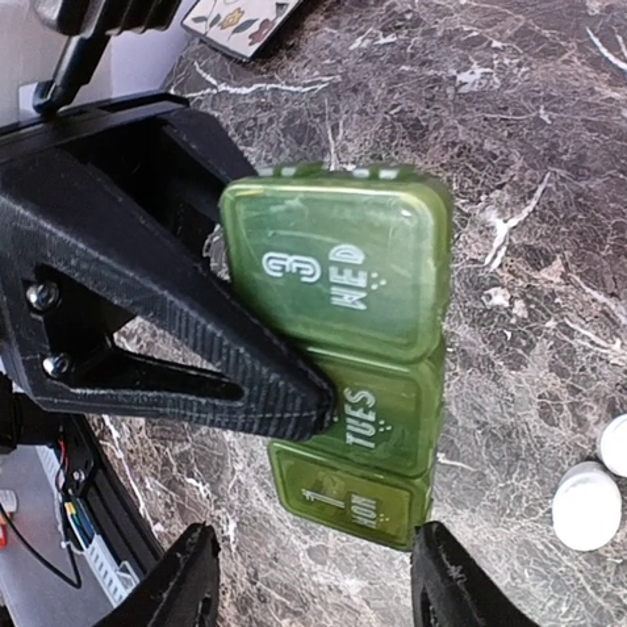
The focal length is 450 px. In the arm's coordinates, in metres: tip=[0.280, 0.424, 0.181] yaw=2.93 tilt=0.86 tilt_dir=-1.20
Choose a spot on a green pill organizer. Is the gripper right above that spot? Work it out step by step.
Green pill organizer: pixel (342, 253)
Going straight down, the gripper lands at: (340, 535)
Error right in the picture ≈ 0.024 m
Error up in the picture ≈ 0.054 m
Picture right, in the arm's axes = (cos(yaw), sin(yaw)) = (cos(2.93), sin(2.93)) = (-0.978, 0.210)
Picture up, in the arm's axes = (-sin(yaw), cos(yaw)) = (-0.210, -0.978)
Move = error right × picture right + error up × picture up = 0.024 × (-0.978, 0.210) + 0.054 × (-0.210, -0.978) = (-0.035, -0.048) m
New position = tip + move = (0.280, 0.424) + (-0.035, -0.048) = (0.245, 0.376) m
Distance to move = √((-0.035)² + (-0.048)²) = 0.059 m
Lined up (within 0.02 m)? 0.059 ≥ 0.02, so no
